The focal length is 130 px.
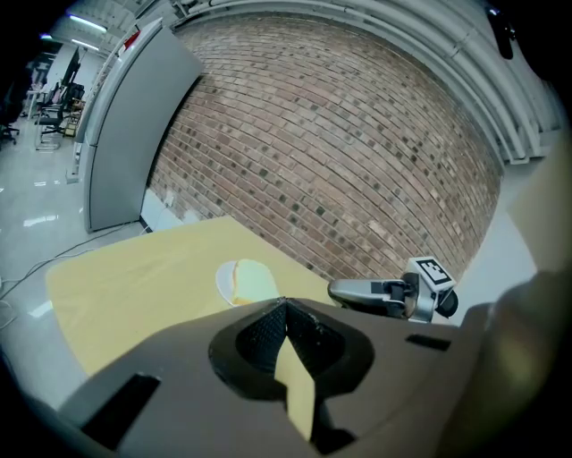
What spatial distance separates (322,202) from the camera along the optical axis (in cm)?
71.6

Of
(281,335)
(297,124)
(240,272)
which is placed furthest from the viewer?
(297,124)

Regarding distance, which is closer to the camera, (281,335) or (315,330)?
(315,330)

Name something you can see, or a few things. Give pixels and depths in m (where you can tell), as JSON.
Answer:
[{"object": "bread", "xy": [252, 281]}, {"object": "plate", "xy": [222, 281], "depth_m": 0.276}]

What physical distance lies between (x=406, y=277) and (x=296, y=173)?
2.252 feet

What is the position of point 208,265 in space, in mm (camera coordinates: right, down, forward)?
(-190, 87, 301)

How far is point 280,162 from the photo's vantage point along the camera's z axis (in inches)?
27.93

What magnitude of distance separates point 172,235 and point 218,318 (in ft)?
1.148

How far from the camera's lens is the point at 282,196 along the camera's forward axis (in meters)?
0.746

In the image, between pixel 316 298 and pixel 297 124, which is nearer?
pixel 316 298

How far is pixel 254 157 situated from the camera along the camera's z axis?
2.392ft

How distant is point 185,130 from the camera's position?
0.766 m

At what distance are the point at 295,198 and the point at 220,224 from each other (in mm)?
421

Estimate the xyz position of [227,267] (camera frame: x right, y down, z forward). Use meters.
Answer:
(-0.149, 0.097, 0.321)

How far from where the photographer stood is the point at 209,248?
0.355 meters

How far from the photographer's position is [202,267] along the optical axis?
0.284 metres

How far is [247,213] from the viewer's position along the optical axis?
2.639 ft

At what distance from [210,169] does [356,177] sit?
90.3 cm
